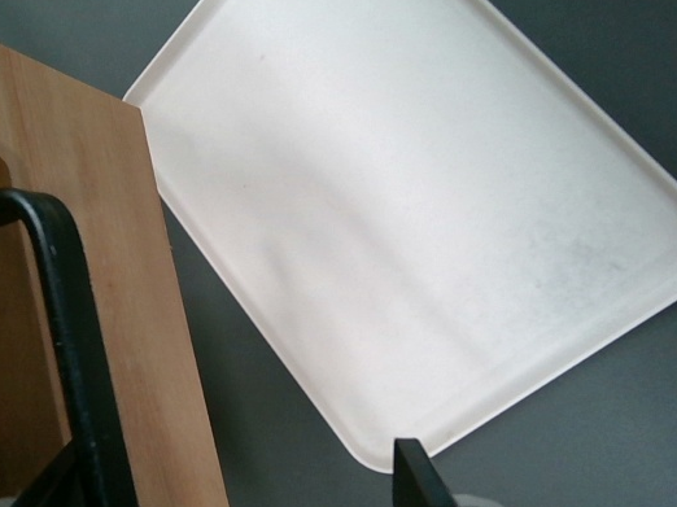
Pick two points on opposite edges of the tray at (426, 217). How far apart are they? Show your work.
Real size ~ 27.3 cm
Edge pixels: (234, 293), (549, 62)
Apparent size = sqrt((549 - 234)**2 + (293 - 62)**2) = 391 px
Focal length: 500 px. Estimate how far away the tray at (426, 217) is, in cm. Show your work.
Distance from the camera = focal length * real size / apparent size = 500 * 27.3 / 391 = 34.9 cm
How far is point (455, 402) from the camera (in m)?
0.350
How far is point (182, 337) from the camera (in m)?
0.222
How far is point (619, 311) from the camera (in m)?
0.308
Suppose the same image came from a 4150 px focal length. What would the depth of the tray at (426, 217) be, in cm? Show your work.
Distance from the camera = focal length * real size / apparent size = 4150 * 27.3 / 391 = 289.8 cm
